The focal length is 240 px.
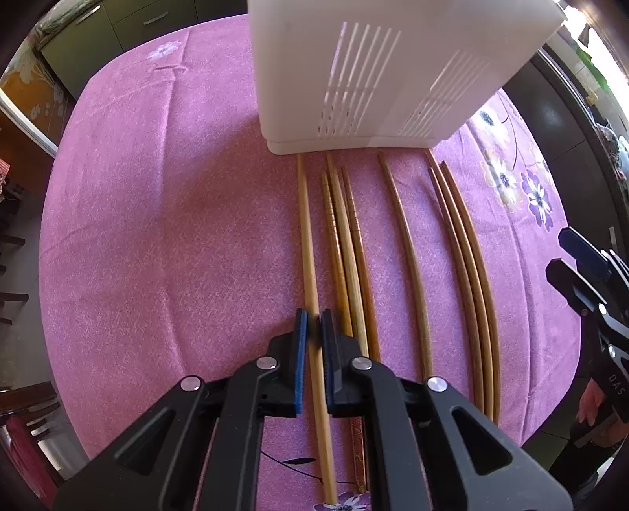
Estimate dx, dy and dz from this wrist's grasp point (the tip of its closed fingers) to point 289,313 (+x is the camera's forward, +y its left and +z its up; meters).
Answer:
(0.000, 0.012, 0.004)

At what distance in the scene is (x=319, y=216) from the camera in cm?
14.2

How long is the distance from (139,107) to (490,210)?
32.2 cm

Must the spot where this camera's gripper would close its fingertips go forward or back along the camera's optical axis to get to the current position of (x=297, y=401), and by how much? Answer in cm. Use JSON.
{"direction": "back", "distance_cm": 6.4}

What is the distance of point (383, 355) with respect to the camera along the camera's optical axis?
0.132 metres

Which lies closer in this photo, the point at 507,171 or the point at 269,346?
the point at 269,346

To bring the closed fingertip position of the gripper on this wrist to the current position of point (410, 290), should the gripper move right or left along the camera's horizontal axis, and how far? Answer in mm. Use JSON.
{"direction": "right", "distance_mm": 61}

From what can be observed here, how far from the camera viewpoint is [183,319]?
0.123 metres

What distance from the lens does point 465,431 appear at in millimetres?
48

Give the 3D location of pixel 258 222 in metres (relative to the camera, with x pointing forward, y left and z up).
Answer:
(0.137, 0.031, 0.020)

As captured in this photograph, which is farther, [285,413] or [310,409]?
[310,409]

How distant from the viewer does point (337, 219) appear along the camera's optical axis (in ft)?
0.462

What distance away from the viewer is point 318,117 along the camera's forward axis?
11.1 cm

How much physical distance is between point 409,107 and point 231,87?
0.140 m

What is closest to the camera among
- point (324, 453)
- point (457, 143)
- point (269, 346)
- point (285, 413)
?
point (285, 413)

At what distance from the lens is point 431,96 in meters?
0.097

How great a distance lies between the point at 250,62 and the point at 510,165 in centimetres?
27.7

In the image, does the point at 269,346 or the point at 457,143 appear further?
the point at 457,143

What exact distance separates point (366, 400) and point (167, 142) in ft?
0.640

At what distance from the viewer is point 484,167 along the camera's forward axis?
0.553ft

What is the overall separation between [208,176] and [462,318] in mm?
194

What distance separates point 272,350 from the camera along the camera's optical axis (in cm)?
9.2

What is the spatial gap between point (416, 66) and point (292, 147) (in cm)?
8.7

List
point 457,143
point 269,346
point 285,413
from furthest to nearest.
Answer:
point 457,143 → point 269,346 → point 285,413

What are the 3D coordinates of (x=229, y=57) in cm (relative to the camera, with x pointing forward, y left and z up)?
(16.2, 7.9, 19.0)

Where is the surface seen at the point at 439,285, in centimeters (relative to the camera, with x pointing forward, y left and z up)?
(14.3, -8.4, -1.8)

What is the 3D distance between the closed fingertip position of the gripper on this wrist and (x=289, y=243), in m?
0.045
